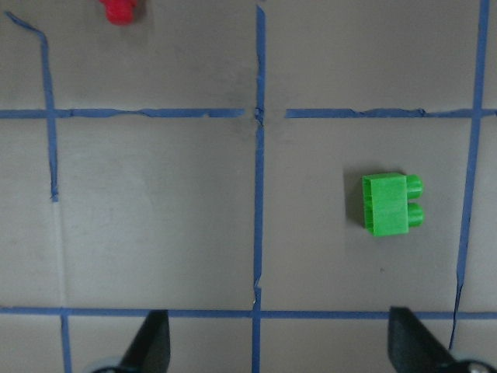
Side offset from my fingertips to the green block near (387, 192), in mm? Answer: 134 to the right
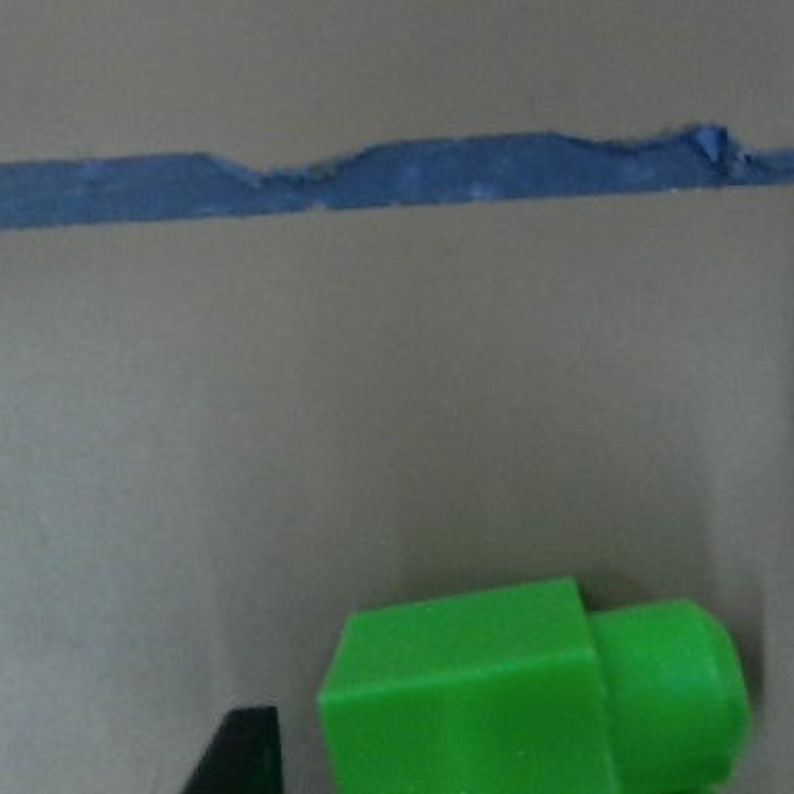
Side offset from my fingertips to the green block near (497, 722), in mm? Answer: 12 to the left
